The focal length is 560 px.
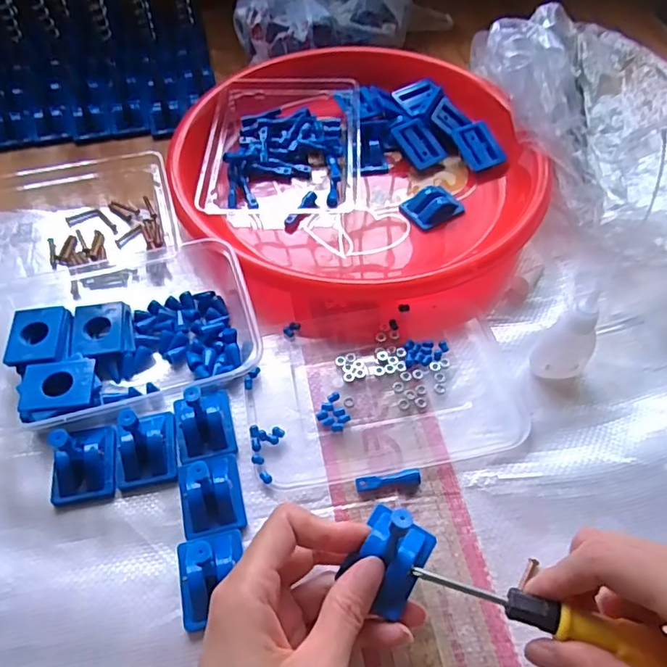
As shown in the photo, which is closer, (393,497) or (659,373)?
(393,497)

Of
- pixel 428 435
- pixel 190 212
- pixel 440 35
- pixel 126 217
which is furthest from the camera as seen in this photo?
pixel 440 35

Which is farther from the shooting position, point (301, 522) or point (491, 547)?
point (491, 547)

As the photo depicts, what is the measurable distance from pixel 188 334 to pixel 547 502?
0.247 m

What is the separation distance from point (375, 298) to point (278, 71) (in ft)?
0.918

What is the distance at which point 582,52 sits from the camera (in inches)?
19.71

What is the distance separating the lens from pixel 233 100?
1.648ft

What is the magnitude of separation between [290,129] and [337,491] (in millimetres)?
328

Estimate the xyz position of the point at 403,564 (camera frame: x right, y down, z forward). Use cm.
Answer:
(3.3, 10.8, 25.9)

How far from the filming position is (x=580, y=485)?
32.1 cm

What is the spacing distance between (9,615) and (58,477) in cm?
7.1

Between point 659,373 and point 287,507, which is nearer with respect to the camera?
point 287,507

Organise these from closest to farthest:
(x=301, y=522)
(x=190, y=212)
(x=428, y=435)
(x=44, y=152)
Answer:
(x=301, y=522)
(x=428, y=435)
(x=190, y=212)
(x=44, y=152)

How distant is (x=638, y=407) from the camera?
0.352 m

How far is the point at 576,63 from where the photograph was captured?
0.496 meters

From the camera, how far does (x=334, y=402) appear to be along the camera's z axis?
348 mm

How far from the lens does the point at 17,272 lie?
421mm

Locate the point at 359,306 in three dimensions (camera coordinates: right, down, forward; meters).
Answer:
(0.019, -0.020, 0.401)

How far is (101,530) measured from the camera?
31.0cm

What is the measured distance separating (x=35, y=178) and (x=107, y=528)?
0.329 metres

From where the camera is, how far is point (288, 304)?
15.84 inches

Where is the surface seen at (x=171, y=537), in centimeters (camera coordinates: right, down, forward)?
(-8.9, 11.2, 30.6)

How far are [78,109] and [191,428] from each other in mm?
355
